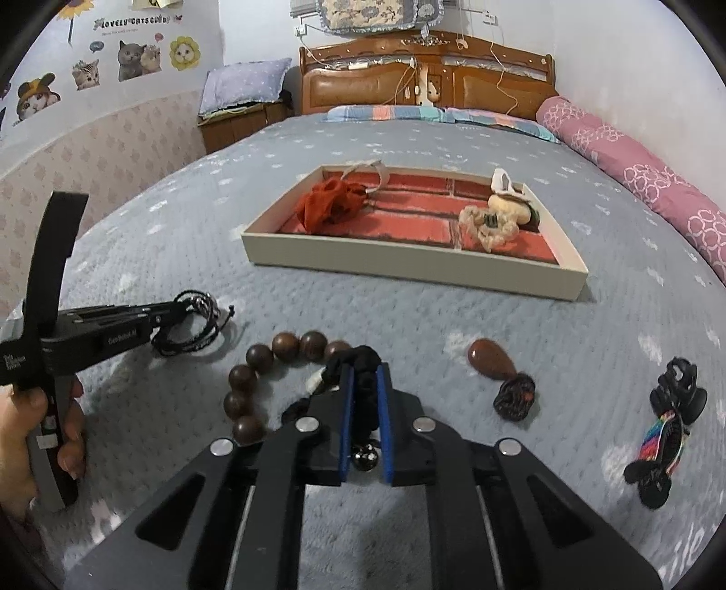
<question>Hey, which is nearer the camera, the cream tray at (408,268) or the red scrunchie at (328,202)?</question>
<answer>The cream tray is nearer.</answer>
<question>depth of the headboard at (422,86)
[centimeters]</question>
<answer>That's 138.4 cm.</answer>
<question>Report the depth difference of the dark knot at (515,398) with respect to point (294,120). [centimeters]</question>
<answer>Estimated -124.0 cm.</answer>
